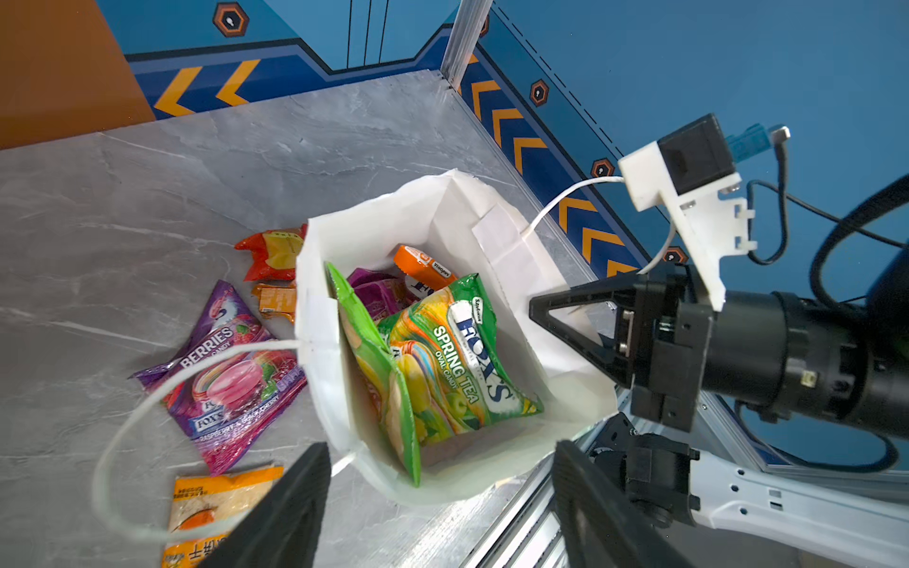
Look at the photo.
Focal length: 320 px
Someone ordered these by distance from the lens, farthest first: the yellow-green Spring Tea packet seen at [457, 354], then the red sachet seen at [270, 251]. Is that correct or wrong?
wrong

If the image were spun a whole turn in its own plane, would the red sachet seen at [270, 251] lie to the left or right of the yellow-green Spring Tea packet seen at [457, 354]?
left

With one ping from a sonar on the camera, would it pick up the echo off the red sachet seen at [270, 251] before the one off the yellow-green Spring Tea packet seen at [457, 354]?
no

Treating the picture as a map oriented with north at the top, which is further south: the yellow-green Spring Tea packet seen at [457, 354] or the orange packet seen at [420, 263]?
the yellow-green Spring Tea packet

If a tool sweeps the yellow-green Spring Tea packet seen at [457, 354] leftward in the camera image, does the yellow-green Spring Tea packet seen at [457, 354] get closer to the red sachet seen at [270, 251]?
yes

